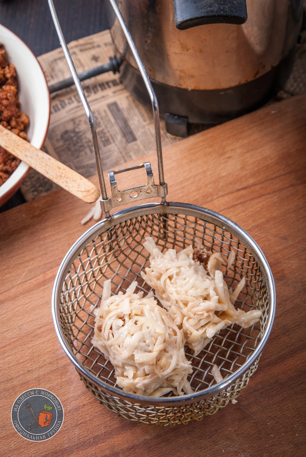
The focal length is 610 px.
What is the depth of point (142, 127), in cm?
60.4
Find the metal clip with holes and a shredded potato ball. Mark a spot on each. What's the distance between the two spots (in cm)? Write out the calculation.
Metal clip with holes: pixel (132, 191), depth ≈ 44.9 cm
Shredded potato ball: pixel (195, 293), depth ≈ 45.1 cm
Difference across the image ≈ 8.8 cm
Depth difference = 45.1 - 44.9 = 0.2 cm
Distance = sqrt(difference across the image^2 + depth difference^2) = sqrt(8.8^2 + 0.2^2) = 8.8 cm
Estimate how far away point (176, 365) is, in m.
0.425
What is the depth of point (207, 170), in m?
0.537
